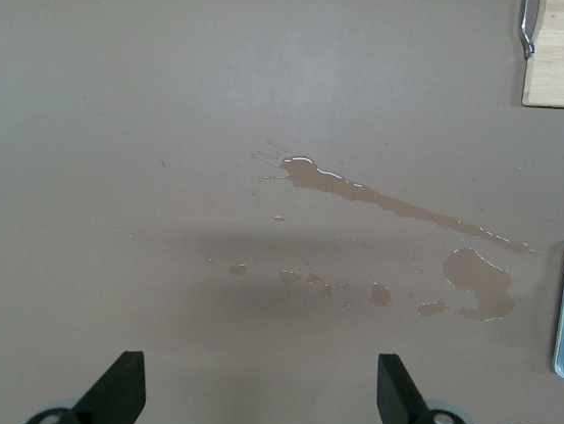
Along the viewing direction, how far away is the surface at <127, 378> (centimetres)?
14 centimetres.

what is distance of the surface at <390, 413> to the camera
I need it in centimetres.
13 centimetres.

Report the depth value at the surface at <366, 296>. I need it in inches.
23 inches.

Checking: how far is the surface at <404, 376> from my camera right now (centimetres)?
13 centimetres.

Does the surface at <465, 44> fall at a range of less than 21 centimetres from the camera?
No.

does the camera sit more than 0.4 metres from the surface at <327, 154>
Yes.

